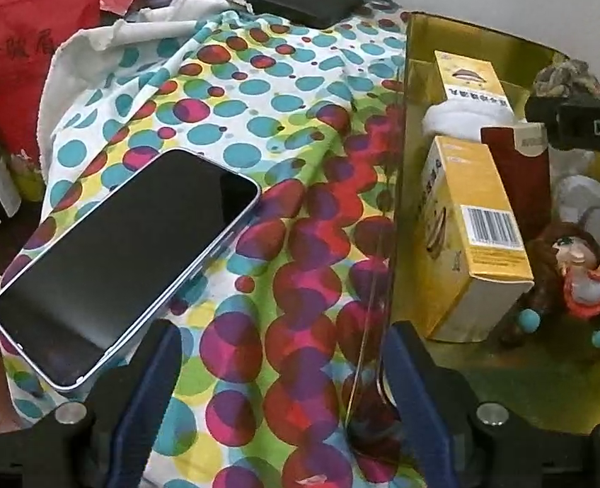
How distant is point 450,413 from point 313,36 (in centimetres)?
38.3

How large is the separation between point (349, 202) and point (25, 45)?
12.65 inches

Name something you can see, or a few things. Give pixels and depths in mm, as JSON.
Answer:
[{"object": "small doll", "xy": [581, 275], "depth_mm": 165}, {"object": "spotted cloth", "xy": [288, 175], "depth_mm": 251}, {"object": "ball", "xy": [567, 79], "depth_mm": 198}, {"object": "phone", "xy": [124, 267], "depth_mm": 200}]

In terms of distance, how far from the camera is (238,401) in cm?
16.5

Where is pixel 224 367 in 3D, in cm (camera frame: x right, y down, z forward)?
(-3.0, 5.1, 17.1)

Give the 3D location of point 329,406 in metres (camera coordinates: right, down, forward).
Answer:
(0.012, 0.067, 0.170)

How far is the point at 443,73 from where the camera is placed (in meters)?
0.29

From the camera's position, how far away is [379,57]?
0.38 metres

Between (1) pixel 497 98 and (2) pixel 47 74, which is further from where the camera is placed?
(2) pixel 47 74

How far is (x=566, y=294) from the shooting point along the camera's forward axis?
0.17 meters

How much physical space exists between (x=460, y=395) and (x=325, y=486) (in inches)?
3.73

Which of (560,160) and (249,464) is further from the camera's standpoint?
(560,160)

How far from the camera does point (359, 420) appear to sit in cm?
14.8

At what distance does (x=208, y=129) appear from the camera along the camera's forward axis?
28.9 cm

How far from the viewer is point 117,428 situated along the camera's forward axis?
0.07m

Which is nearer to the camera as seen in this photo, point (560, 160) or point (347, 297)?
point (347, 297)

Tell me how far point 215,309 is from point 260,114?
0.17 metres

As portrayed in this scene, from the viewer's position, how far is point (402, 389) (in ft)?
0.32
